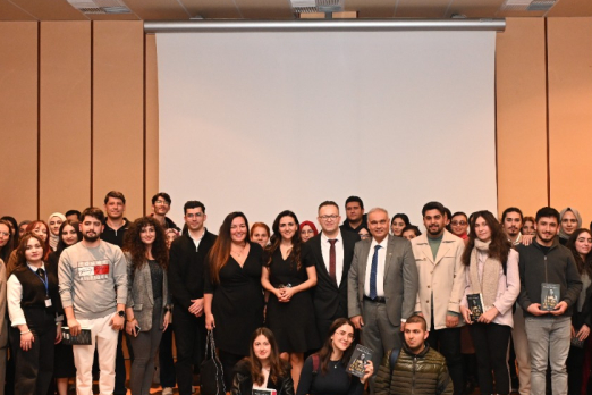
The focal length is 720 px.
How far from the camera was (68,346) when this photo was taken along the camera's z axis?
525 centimetres

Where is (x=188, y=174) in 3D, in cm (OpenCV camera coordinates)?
(-114, -25, 785)

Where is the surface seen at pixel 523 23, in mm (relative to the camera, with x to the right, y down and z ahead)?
(2574, -1970, 7981)

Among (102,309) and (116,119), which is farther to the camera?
(116,119)

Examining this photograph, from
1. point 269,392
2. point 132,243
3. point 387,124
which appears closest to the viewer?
point 269,392

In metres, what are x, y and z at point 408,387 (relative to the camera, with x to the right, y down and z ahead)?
(0.71, 1.19, 4.49)

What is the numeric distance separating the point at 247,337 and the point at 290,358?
14.6 inches

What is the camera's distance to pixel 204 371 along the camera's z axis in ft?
17.4

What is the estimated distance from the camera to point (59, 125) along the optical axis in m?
8.28

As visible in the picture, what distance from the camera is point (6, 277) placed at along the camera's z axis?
502 cm

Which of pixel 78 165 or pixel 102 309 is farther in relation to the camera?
pixel 78 165

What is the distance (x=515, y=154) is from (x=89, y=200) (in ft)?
15.8

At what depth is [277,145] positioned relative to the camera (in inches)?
309

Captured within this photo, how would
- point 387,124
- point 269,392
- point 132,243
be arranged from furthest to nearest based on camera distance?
point 387,124 → point 132,243 → point 269,392

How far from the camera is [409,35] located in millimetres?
7757

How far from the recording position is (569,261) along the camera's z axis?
484cm

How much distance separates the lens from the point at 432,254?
202 inches

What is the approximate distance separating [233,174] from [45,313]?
3.14 meters

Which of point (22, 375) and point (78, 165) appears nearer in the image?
point (22, 375)

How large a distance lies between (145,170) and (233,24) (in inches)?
75.0

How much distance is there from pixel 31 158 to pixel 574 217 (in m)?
5.81

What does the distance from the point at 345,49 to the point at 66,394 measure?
14.7ft

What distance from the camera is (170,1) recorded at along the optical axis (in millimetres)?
7410
